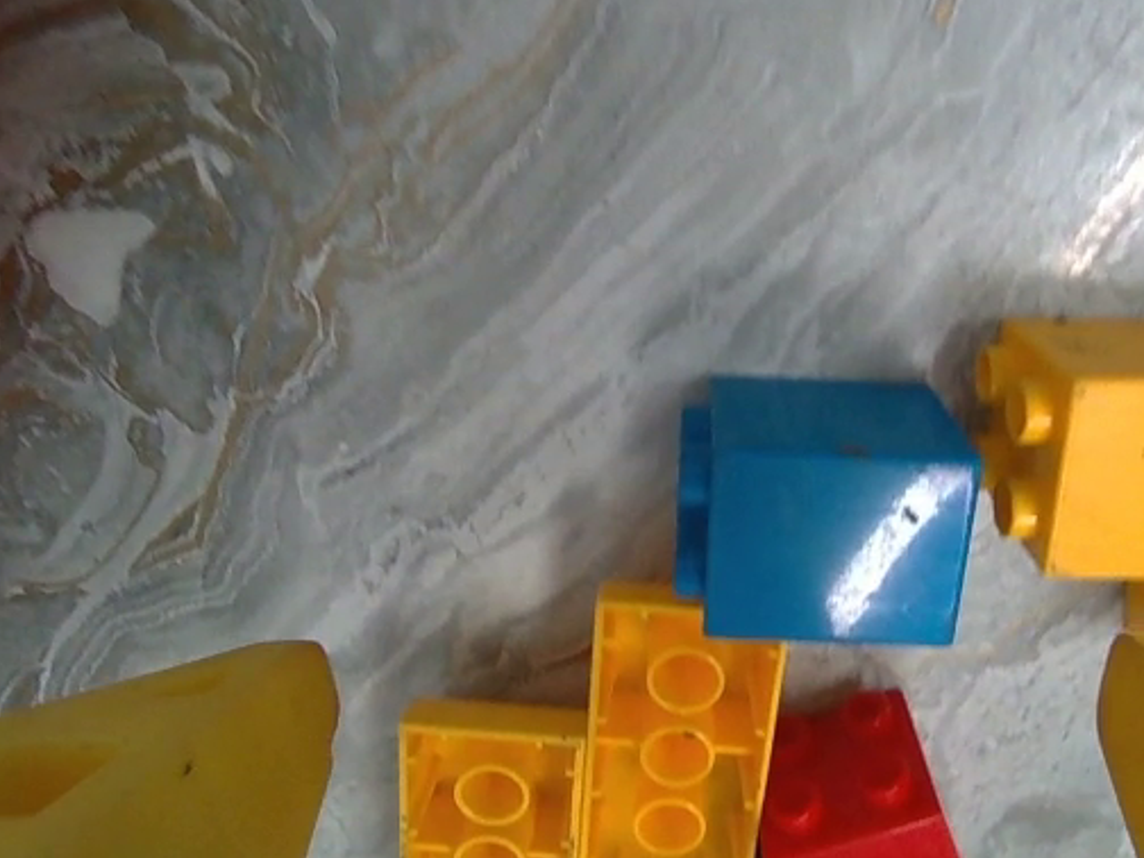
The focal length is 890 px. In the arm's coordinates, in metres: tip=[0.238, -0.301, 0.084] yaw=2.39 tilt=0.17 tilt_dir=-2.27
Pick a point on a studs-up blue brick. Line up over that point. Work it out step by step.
Studs-up blue brick: at (829, 491)
Where the gripper would land: (715, 528)
Error right in the image ~ 0.016 m
Error up in the image ~ 0.006 m
Image right, in the arm's axes = (cos(yaw), sin(yaw)) = (cos(2.39), sin(2.39)) = (-0.731, 0.683)
Image up, in the arm's axes = (-sin(yaw), cos(yaw)) = (-0.683, -0.731)
Move = error right * image right + error up * image up = 0.016 * (-0.731, 0.683) + 0.006 * (-0.683, -0.731) = (-0.016, 0.007) m
New position = tip + move = (0.238, -0.301) + (-0.016, 0.007) = (0.222, -0.294) m
Distance to move = sqrt((-0.016)**2 + 0.007**2) = 0.017 m
Lined up already (within 0.02 m)? 0.017 < 0.02, so yes
